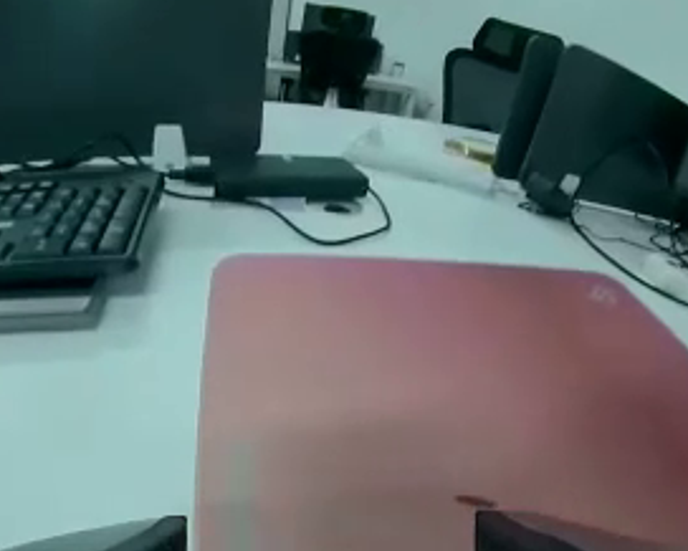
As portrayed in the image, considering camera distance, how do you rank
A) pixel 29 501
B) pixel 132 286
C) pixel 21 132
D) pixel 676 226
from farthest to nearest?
pixel 676 226 → pixel 21 132 → pixel 132 286 → pixel 29 501

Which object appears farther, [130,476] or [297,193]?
[297,193]

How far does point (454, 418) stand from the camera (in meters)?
0.198

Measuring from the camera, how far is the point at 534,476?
0.171m

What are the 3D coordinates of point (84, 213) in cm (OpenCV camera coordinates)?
(-18.4, -4.9, 24.3)

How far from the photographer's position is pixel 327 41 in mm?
2241

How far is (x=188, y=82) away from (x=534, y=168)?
1.688ft

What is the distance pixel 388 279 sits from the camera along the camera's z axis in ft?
1.024

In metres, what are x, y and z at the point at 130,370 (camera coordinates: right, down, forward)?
(-0.120, 0.051, 0.191)

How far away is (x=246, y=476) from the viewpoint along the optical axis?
0.496 ft

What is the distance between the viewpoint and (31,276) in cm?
19.8

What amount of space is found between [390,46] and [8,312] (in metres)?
3.589

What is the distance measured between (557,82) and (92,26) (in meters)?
0.604

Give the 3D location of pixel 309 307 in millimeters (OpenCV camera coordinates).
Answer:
(-24, 22, 264)

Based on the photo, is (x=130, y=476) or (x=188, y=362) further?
(x=188, y=362)

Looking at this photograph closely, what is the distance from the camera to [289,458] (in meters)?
0.162

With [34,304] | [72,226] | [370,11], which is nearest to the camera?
[34,304]

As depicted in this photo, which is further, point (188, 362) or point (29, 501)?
point (188, 362)

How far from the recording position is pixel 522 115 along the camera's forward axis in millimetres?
556

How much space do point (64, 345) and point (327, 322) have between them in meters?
0.168

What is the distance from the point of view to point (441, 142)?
2.679ft

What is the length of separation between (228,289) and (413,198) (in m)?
0.310

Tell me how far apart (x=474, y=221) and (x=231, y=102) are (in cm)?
33.1
